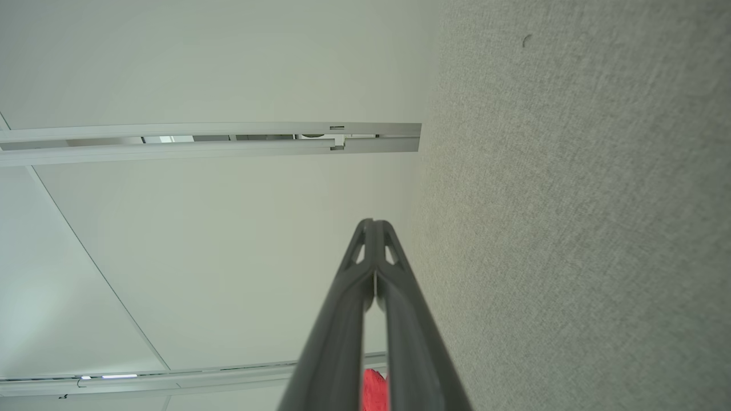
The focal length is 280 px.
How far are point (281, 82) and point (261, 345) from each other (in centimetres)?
66.3

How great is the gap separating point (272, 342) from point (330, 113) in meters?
0.612

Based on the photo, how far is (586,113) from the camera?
14.3 centimetres

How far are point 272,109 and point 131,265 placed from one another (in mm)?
464

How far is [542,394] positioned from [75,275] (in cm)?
84.0

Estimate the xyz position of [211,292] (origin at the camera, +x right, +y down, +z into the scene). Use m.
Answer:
(-0.348, 0.199, 0.634)

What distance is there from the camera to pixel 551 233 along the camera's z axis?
17.0cm

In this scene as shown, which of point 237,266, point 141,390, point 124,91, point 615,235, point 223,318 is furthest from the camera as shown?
point 141,390

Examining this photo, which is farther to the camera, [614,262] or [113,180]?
[113,180]

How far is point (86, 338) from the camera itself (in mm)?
688

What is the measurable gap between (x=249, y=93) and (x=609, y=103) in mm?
432

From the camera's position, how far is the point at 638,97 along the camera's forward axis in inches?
4.59

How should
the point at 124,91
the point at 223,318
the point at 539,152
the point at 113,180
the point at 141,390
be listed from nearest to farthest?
1. the point at 539,152
2. the point at 124,91
3. the point at 113,180
4. the point at 223,318
5. the point at 141,390

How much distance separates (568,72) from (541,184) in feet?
0.214

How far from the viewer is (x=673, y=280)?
4.14 inches

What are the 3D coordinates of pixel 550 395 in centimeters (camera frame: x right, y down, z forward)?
(11.7, 12.1, 17.4)

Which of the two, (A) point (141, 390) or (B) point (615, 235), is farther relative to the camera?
(A) point (141, 390)

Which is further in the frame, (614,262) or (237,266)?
(237,266)

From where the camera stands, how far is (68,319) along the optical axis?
25.55 inches

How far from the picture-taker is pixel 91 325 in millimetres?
664

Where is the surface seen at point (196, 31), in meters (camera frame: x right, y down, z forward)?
(-0.231, -0.237, 0.380)

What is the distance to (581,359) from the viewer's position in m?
0.150

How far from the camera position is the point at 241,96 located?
0.428 metres
